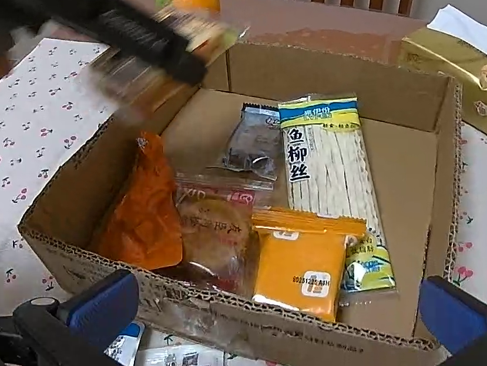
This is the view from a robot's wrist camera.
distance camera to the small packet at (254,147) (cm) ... 34.7
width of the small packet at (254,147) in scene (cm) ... 4.3
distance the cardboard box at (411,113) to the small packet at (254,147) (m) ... 0.148
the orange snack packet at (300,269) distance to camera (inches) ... 10.0
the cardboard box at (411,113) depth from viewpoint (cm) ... 38.3
